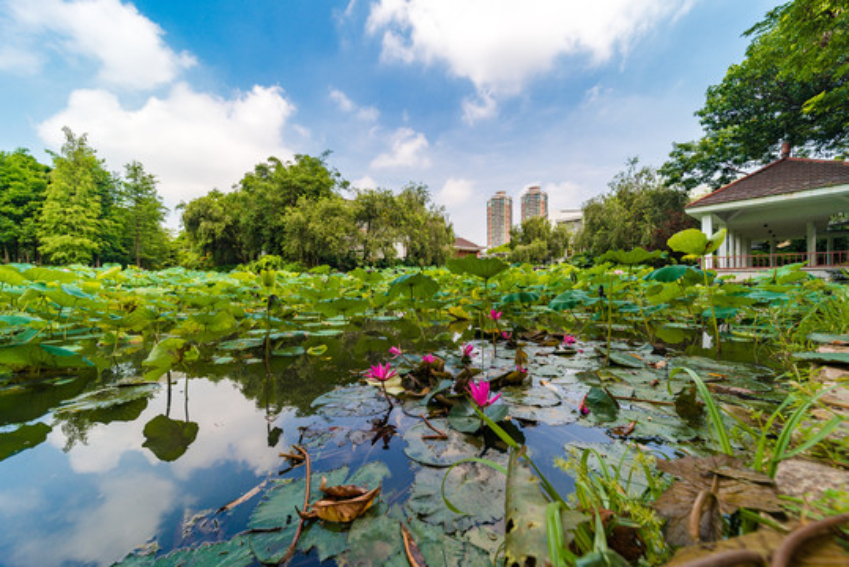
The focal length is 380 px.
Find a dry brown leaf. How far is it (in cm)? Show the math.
Pixel: (344, 507)
Edges: (309, 515), (378, 493)
Span in pixels = sqrt((378 - 309)**2 + (515 - 493)**2) = 72 px
Physical span ~ 16.1 cm
Depth = focal length * physical span / span in pixels = 380 * 16.1 / 72 = 85.0 cm
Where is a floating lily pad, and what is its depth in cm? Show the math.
Pixel: (109, 397)
Edges: (59, 410), (159, 386)
Span in pixels = sqrt((159 - 59)**2 + (410 - 386)**2) = 103 px
Physical span ~ 41.1 cm
Depth = focal length * physical span / span in pixels = 380 * 41.1 / 103 = 151.6 cm
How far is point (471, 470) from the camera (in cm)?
99.8
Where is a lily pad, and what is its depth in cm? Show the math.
Pixel: (460, 493)
Edges: (405, 504), (504, 489)
Span in pixels = sqrt((504 - 405)**2 + (504 - 489)**2) = 100 px
Physical span ~ 24.5 cm
Depth = focal length * physical span / span in pixels = 380 * 24.5 / 100 = 93.1 cm
